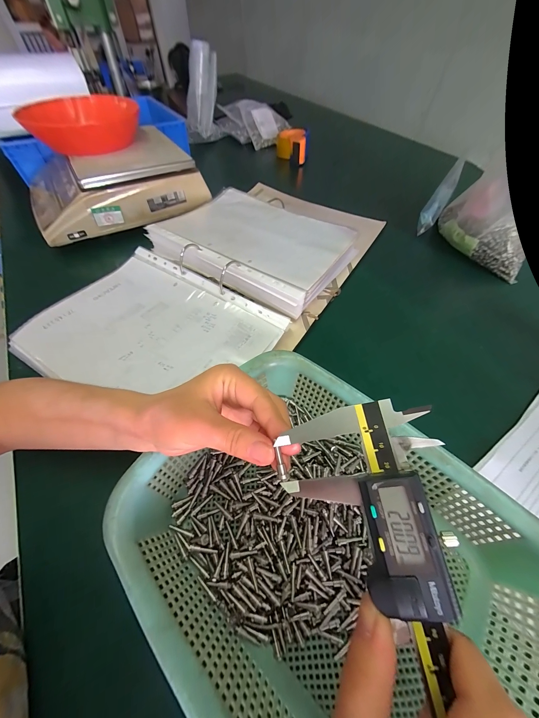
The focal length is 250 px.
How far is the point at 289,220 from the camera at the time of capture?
495 millimetres

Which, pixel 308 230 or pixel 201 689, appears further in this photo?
pixel 308 230

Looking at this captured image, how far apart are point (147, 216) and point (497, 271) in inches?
25.84

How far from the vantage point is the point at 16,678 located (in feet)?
0.553

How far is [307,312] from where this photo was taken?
1.292 ft

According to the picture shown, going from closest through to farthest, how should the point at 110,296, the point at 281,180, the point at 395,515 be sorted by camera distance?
the point at 395,515
the point at 110,296
the point at 281,180

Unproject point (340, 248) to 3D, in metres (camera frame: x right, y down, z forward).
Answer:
(0.122, -0.192, 0.432)

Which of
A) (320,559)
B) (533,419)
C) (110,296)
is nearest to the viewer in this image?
(320,559)

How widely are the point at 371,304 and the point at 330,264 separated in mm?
134

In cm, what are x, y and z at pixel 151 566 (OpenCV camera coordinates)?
(-8.4, 14.7, 17.8)

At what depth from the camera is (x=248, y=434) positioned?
15.6 centimetres

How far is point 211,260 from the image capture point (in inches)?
15.82

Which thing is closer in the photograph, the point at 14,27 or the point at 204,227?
the point at 204,227

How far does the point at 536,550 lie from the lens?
17.2 cm

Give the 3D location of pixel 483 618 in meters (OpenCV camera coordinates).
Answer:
(0.165, 0.200, 0.193)

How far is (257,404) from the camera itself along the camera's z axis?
167 millimetres

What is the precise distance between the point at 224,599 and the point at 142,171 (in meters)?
0.603

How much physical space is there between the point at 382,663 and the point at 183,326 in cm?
34.9

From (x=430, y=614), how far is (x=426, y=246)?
23.74 inches

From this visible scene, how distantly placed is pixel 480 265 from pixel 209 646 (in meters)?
0.639

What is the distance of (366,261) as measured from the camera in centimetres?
48.7

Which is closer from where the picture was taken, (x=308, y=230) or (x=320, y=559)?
(x=320, y=559)

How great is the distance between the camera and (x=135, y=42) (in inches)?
68.77
